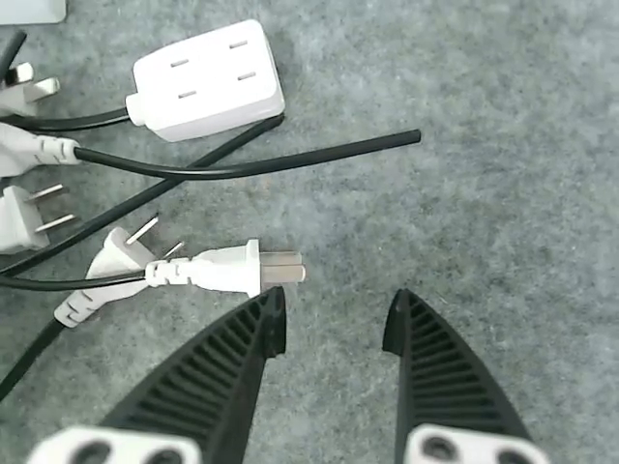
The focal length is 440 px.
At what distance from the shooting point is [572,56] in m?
0.166

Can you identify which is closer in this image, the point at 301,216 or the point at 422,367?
the point at 422,367

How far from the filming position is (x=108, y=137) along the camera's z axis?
0.567 ft

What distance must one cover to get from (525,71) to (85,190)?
0.175m

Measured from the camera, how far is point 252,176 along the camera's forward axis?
0.553ft

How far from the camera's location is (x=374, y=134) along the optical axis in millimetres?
167

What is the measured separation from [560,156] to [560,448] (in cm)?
10.4

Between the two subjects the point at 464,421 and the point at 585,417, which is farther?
the point at 585,417

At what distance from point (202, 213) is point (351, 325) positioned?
7.0 centimetres

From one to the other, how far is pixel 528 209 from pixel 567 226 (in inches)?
0.59

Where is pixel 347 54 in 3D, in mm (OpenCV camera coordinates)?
(16, -67, 171)

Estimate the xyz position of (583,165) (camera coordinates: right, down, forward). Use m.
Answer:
(0.103, -0.023, 0.162)

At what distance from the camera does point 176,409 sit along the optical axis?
8.4cm

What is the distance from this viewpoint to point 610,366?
0.155 meters

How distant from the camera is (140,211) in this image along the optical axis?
0.556 ft

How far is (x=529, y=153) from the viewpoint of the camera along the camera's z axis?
164mm

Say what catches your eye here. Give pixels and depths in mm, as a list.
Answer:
- two-way socket (209, 82): 153 mm
- white two-prong plug (227, 269): 149 mm
